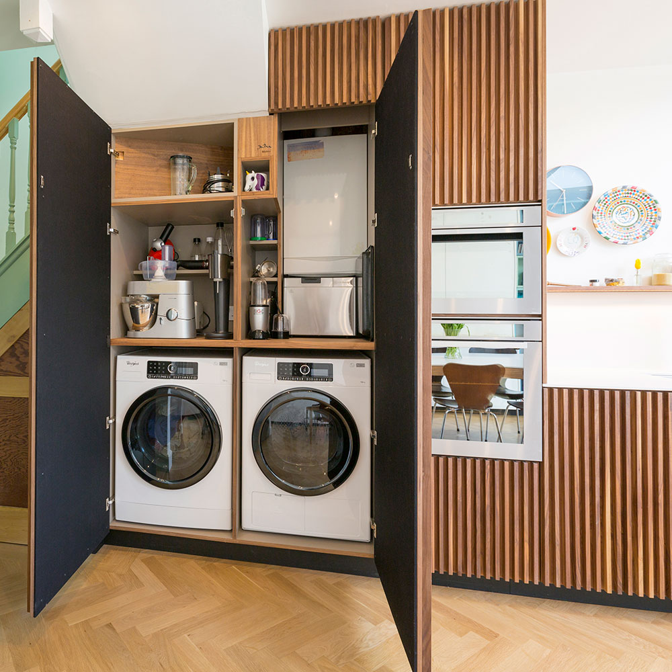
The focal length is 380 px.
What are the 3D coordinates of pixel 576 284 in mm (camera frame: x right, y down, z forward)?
(1458, -311, 2318)

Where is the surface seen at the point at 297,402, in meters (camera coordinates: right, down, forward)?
(-0.19, 0.33, 1.93)

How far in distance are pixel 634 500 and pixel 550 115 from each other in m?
2.13

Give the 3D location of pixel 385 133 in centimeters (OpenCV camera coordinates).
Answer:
(21, -86, 163)

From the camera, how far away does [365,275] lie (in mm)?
1996

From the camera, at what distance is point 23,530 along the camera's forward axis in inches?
83.7

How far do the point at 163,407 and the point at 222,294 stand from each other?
26.9 inches

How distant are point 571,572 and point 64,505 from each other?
7.18 feet

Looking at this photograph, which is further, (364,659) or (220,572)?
(220,572)

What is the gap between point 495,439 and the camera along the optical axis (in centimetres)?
171

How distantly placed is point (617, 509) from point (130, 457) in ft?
7.59

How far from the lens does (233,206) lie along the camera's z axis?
2.07 meters

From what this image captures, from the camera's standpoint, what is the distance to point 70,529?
1667 millimetres

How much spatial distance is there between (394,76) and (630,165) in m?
1.70

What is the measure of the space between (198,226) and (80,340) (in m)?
1.10

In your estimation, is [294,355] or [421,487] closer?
[421,487]

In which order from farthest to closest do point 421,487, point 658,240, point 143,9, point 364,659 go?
point 658,240
point 143,9
point 364,659
point 421,487

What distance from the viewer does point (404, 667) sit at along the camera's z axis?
1384 mm

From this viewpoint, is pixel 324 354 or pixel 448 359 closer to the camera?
pixel 448 359

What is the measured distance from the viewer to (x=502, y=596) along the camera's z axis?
1.75 m

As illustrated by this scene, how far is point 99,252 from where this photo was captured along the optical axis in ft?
6.23

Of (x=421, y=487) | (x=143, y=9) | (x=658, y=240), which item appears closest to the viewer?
(x=421, y=487)

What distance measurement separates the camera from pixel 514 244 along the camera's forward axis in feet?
5.64
